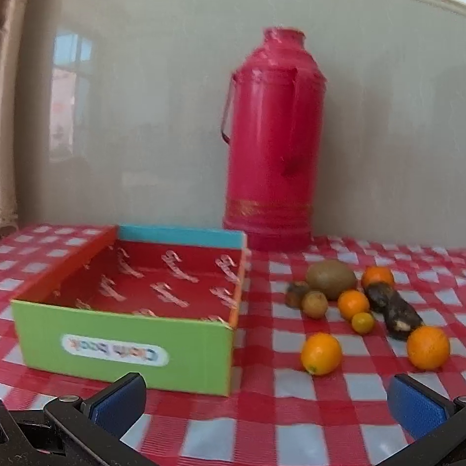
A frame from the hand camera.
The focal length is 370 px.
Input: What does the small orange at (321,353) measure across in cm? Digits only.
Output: 3
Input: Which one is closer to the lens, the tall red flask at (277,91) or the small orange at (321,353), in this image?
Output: small orange
